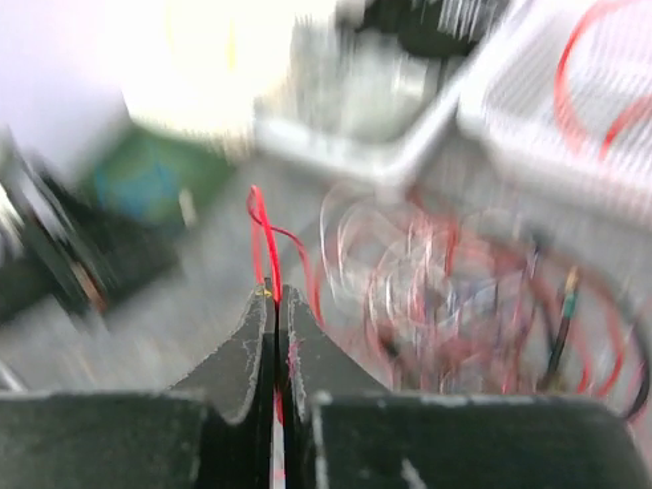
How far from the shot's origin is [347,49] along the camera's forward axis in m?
0.67

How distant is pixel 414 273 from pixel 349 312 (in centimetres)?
8.1

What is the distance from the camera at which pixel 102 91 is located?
0.74m

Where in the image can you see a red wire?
(259, 218)

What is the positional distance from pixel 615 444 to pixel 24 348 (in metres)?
0.72

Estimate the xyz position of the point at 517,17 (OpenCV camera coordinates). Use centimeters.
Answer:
(22.1, -26.3, 60.8)

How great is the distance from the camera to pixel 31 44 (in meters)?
0.63

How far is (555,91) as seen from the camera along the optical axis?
2.143ft

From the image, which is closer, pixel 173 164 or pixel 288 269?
pixel 288 269

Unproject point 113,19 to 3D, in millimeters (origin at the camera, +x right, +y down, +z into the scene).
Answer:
(-306, -325, 714)

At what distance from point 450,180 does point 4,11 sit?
1.905 feet

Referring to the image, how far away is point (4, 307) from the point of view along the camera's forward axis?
0.33 m

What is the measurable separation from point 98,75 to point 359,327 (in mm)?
529

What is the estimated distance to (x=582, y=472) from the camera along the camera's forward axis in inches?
1.29

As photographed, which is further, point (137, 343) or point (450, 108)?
point (137, 343)

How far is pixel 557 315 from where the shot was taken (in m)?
0.50

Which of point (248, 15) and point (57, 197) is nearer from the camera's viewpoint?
point (57, 197)

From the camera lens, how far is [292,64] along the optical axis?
68.5 cm
